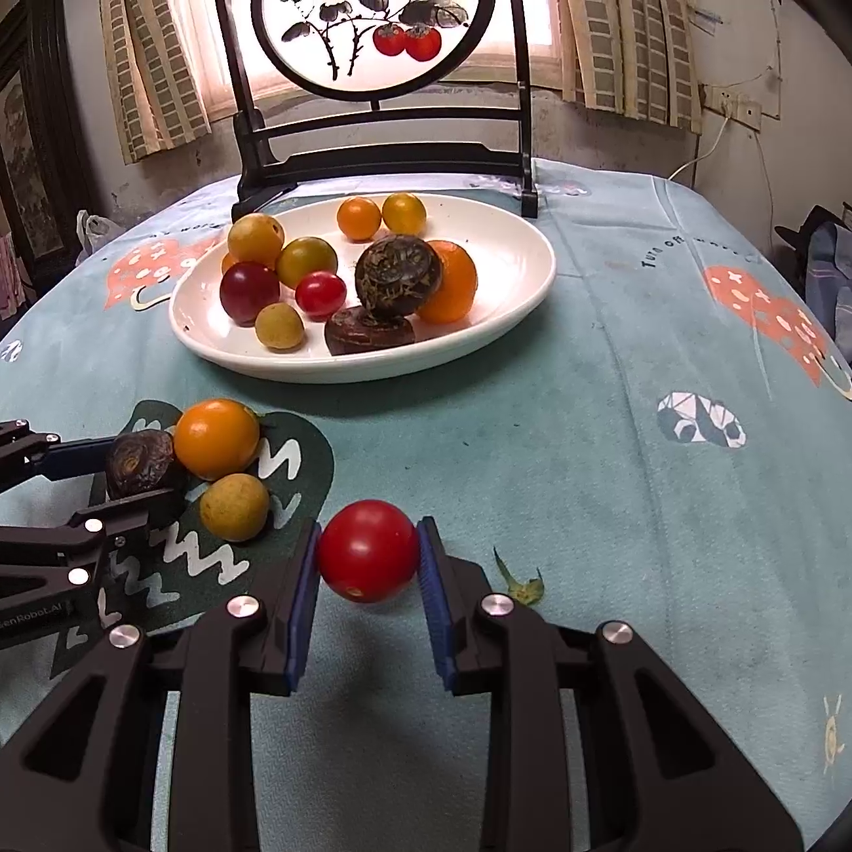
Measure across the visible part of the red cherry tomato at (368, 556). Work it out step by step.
Real span ~ 3.0 cm
Edges: (368, 499), (368, 603)
Span in pixels = 603 - 499 = 104 px
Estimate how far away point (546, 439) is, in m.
0.161
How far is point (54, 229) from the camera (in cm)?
107.5
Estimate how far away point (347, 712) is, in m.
0.104
